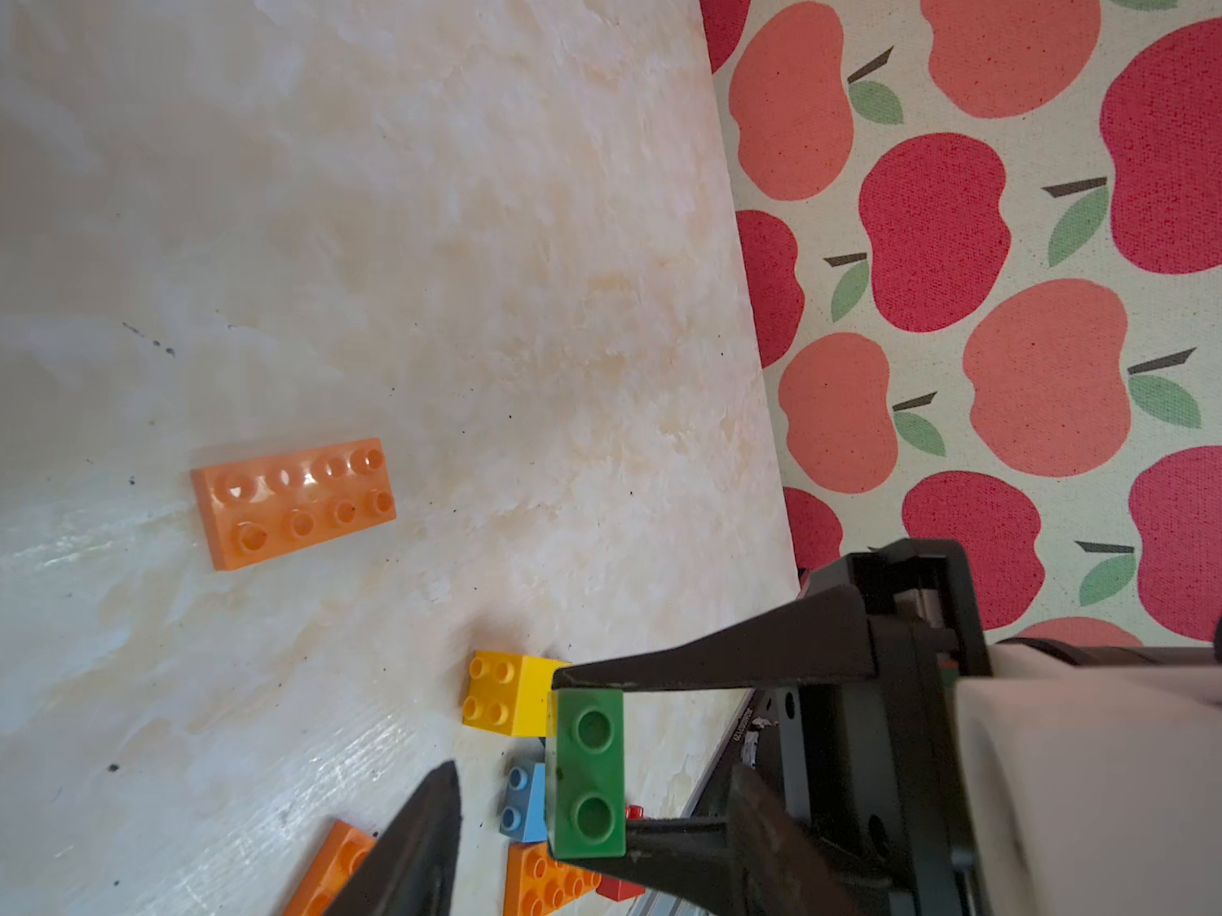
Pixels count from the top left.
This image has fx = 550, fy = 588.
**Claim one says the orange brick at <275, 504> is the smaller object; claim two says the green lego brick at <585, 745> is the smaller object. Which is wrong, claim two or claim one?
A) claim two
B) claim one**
B

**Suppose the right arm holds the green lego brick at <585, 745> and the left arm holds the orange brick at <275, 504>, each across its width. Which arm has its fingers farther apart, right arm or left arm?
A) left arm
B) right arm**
A

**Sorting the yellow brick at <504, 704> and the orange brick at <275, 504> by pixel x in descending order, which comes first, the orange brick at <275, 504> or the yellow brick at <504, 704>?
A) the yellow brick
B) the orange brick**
A

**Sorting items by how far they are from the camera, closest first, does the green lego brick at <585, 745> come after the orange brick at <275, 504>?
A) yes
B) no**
B

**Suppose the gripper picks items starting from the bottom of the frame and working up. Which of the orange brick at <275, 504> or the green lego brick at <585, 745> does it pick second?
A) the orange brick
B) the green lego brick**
A

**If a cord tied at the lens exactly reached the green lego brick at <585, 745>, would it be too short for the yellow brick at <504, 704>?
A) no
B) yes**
B

